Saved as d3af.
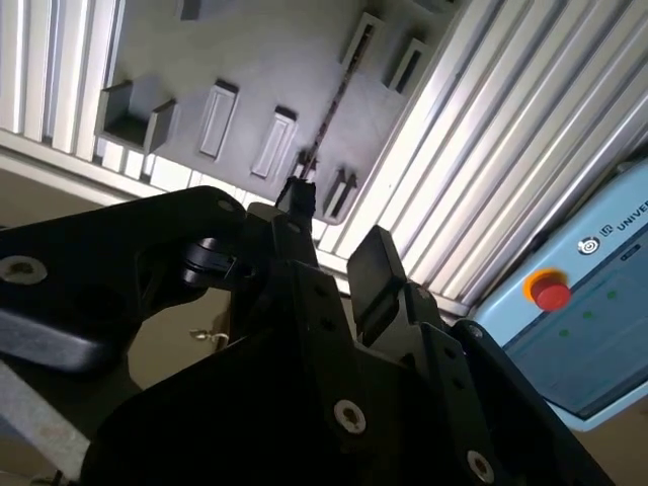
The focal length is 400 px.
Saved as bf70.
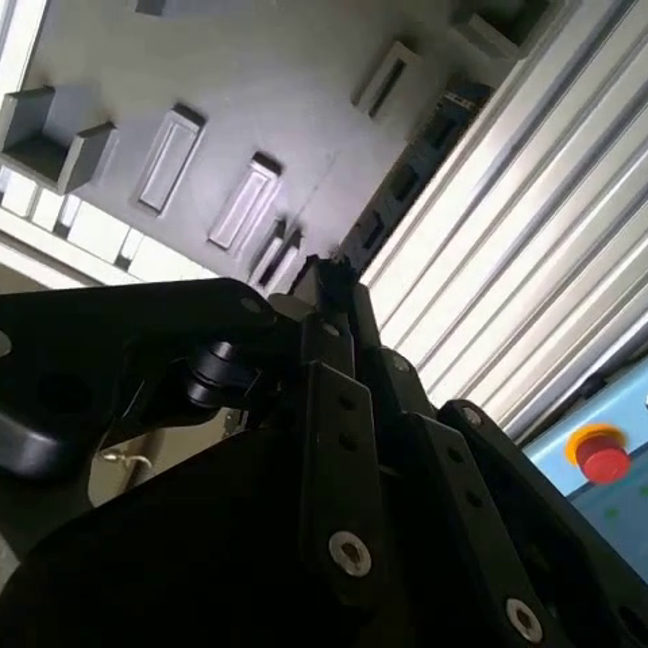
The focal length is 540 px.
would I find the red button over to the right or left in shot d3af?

Right.

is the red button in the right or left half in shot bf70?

Right.

